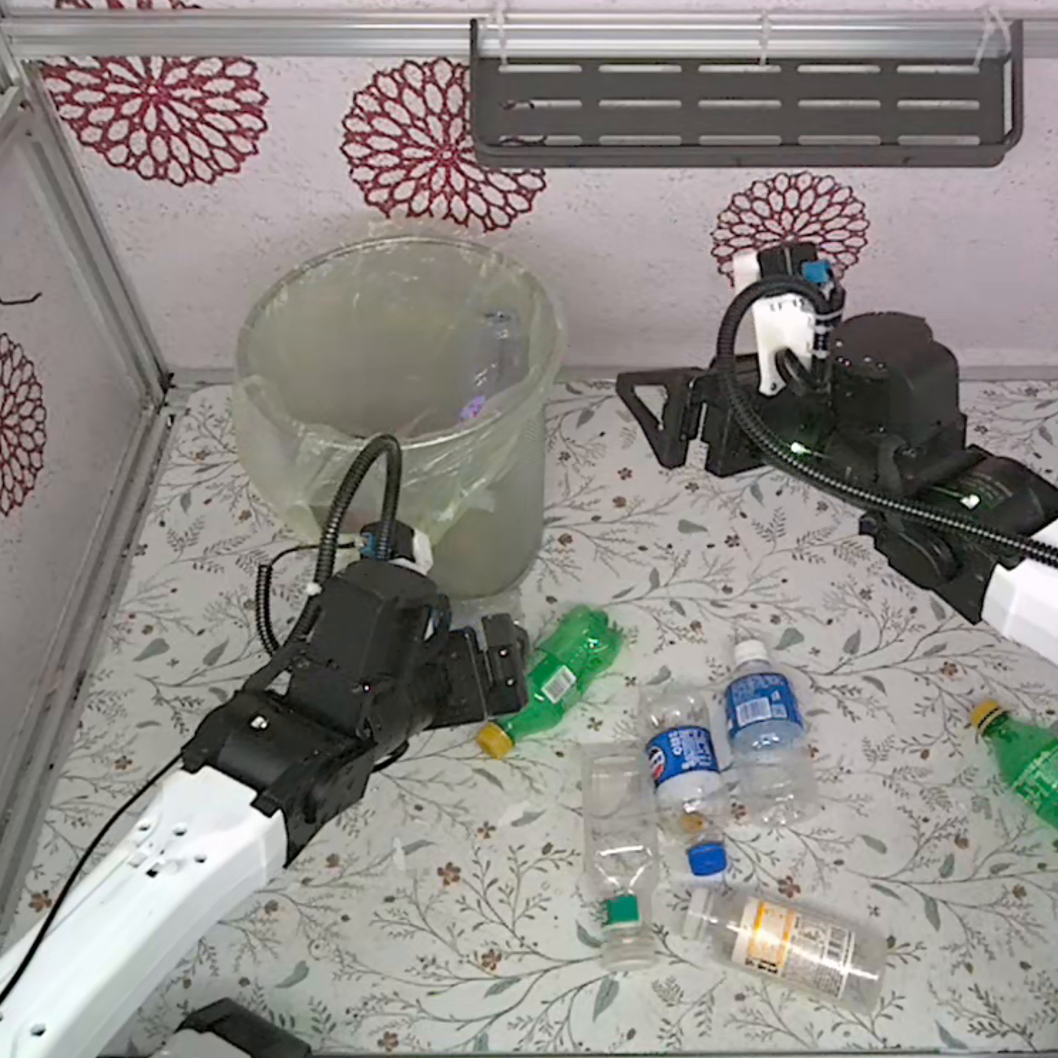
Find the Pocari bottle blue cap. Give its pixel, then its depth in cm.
(679, 745), 88.0 cm
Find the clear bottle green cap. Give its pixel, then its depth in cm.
(621, 771), 88.2 cm
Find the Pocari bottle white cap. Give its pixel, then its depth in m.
(766, 771), 0.934 m
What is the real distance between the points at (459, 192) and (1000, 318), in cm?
63.6
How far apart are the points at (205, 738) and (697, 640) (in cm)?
54.2
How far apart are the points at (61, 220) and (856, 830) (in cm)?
95.7
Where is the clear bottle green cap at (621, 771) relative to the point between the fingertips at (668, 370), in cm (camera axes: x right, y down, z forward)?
-3.2, 32.0, 12.6
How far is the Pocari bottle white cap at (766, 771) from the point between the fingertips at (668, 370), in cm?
39.1
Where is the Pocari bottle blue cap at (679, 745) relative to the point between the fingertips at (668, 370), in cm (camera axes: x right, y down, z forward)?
1.6, 29.9, 12.4
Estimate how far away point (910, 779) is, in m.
0.927
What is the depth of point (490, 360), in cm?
98.7
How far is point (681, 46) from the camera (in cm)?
93.8
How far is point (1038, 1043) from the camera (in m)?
0.792
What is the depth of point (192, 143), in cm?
104.9
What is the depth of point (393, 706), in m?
0.651
